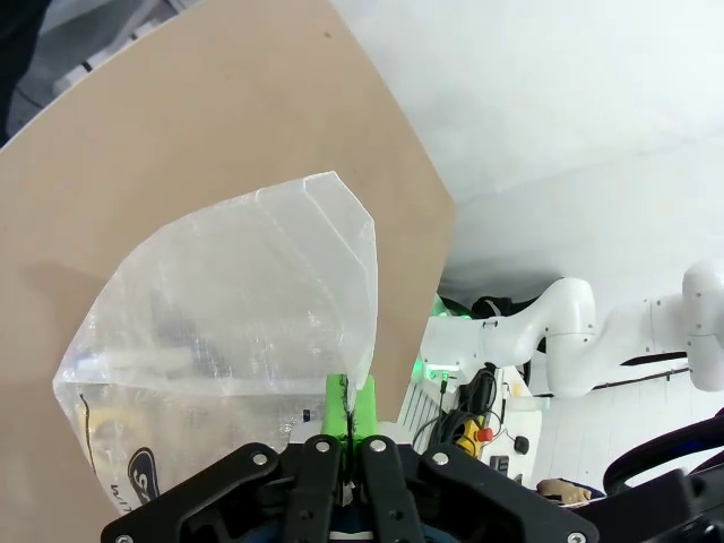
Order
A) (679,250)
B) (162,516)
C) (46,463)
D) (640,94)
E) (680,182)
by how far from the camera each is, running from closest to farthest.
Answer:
(162,516)
(46,463)
(640,94)
(680,182)
(679,250)

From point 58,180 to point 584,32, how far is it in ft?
3.67

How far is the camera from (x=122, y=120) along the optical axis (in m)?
0.32

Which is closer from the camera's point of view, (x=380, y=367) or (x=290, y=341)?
(x=290, y=341)

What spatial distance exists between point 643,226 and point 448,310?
0.92 metres

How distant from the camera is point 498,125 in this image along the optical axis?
1164 millimetres

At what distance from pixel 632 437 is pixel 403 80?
2202 mm

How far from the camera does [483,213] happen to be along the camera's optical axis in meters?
1.53

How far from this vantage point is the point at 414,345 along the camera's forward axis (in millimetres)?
648

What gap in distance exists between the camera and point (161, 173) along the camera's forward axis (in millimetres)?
349

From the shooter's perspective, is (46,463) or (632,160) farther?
(632,160)

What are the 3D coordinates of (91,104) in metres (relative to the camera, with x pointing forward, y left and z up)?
(0.292, 0.245, 0.156)

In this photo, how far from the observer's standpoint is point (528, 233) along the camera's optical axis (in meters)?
1.54

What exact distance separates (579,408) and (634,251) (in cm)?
118.6

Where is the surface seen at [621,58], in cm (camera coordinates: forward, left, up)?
(81.5, -68.3, 57.6)

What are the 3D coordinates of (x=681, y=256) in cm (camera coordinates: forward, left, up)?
(131.2, -130.2, 8.6)

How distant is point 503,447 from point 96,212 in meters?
1.21

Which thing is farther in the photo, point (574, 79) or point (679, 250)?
point (679, 250)

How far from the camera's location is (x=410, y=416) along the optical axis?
86.3 cm

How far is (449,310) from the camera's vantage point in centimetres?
104.7

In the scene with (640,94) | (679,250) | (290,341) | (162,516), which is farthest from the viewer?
(679,250)

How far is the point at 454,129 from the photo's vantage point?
4.062 ft

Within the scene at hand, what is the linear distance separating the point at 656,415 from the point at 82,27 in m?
3.29
